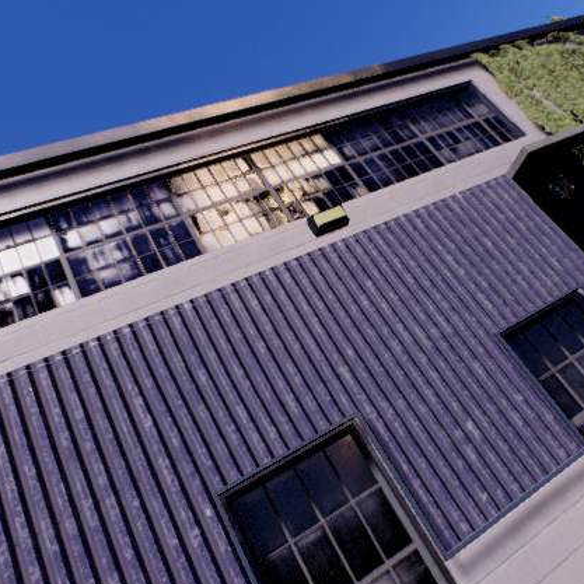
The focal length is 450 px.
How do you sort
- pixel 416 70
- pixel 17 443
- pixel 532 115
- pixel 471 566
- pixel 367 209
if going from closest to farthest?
pixel 471 566, pixel 17 443, pixel 367 209, pixel 532 115, pixel 416 70

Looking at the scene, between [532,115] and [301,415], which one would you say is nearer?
[301,415]

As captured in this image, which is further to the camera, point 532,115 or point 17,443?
point 532,115

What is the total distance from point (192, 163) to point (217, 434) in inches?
145

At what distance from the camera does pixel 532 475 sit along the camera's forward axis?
13.9 ft

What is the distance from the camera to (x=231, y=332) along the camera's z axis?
16.0 feet

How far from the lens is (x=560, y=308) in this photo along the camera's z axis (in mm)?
5509

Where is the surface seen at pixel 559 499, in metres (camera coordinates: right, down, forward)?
(2.64, 2.05, 4.14)

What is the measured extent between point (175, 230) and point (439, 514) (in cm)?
435

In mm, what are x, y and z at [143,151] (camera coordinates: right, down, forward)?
(-1933, -1836, 6188)

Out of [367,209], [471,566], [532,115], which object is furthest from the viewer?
[532,115]

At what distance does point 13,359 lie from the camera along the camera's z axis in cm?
458

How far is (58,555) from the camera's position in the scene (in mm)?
3727

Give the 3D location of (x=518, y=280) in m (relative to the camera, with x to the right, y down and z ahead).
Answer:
(2.90, -0.14, 5.51)

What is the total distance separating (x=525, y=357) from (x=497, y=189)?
2590mm

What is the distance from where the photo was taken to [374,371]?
4737 mm

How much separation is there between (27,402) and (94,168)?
120 inches

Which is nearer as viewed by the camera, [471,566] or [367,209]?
[471,566]

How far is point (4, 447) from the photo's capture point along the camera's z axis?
415 centimetres

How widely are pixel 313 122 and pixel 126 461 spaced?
5.17 meters

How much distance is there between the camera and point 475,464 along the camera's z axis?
4276 millimetres

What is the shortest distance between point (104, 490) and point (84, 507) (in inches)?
7.4

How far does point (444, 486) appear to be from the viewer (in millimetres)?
4150
